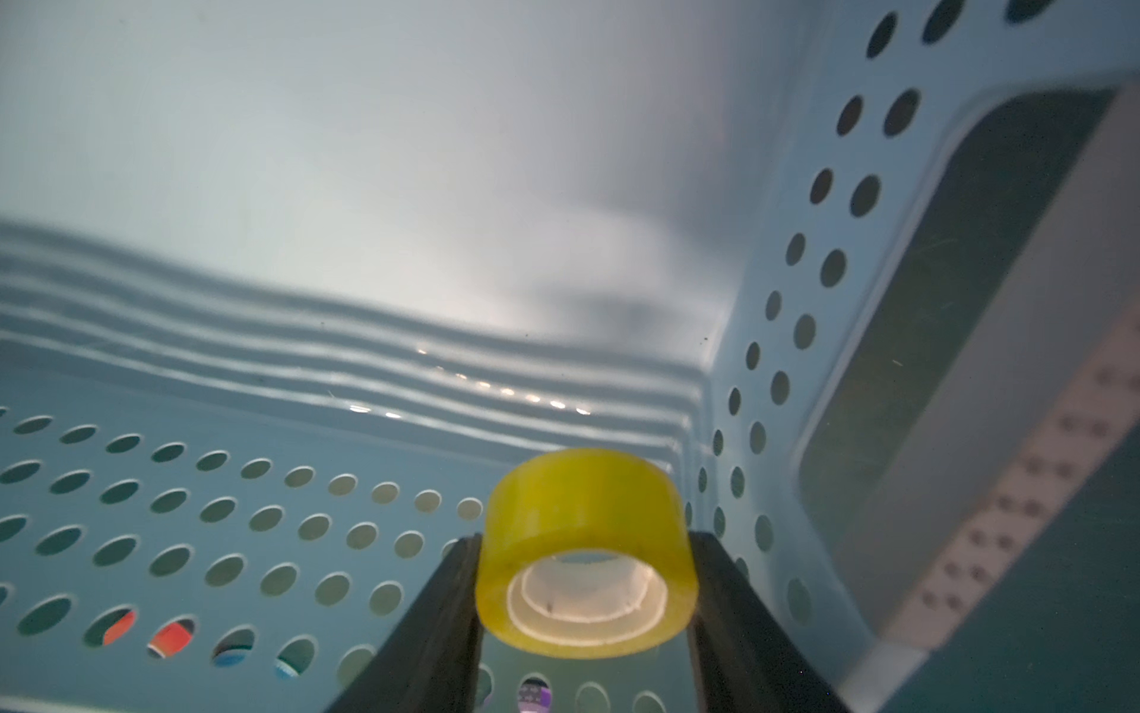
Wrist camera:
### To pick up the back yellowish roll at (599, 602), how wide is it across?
42 mm.

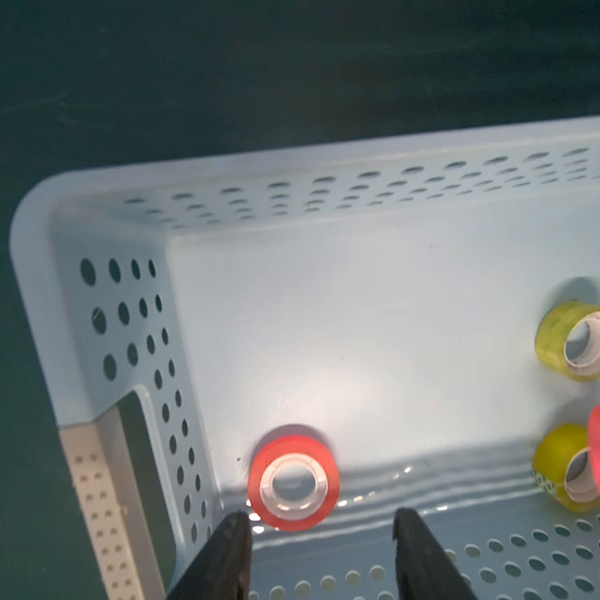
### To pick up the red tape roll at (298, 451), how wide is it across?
54 mm.

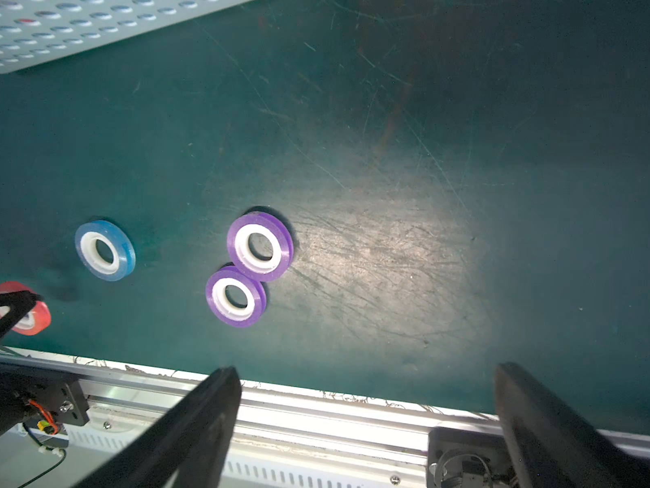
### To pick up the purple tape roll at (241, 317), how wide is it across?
54 mm.

